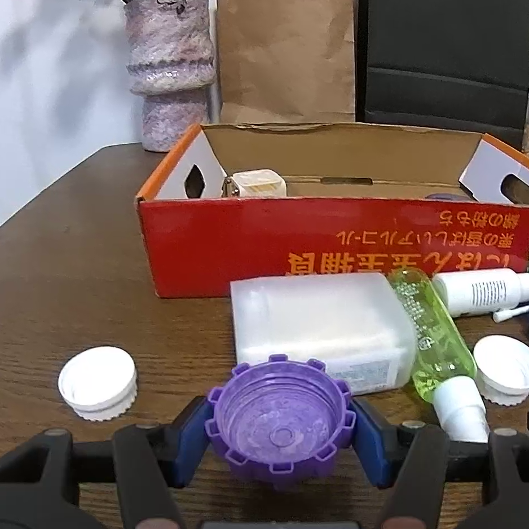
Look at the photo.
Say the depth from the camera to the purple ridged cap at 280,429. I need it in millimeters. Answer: 145 millimeters
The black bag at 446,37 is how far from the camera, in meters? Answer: 0.472 meters
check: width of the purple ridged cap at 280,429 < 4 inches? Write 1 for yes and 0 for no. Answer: 1
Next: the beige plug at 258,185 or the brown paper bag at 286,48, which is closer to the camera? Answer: the beige plug
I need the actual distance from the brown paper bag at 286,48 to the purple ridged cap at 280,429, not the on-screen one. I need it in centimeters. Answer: 57.5 centimeters
